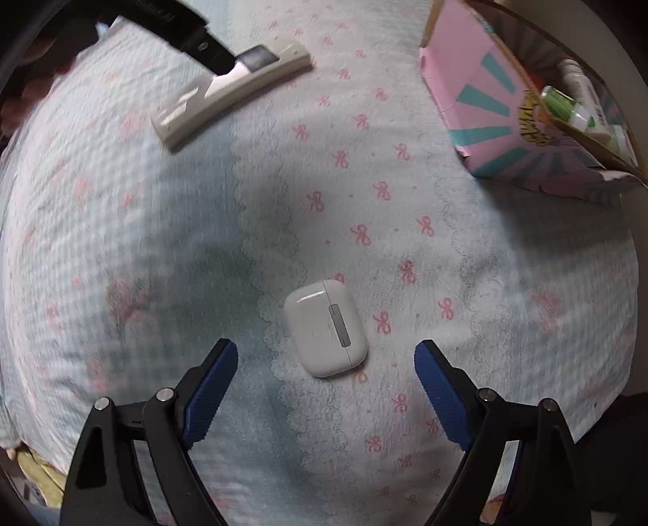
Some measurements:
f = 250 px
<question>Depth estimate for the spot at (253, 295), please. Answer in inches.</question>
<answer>Approx. 6.2 inches</answer>
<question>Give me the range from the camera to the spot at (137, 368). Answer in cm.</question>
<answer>Approx. 15.3 centimetres</answer>
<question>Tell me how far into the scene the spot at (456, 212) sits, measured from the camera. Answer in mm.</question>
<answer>Approx. 158 millimetres</answer>
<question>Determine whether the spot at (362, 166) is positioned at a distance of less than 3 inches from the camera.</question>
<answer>No</answer>
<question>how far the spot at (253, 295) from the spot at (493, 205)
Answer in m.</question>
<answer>Approx. 0.192 metres</answer>
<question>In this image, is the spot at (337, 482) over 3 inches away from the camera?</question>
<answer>Yes</answer>
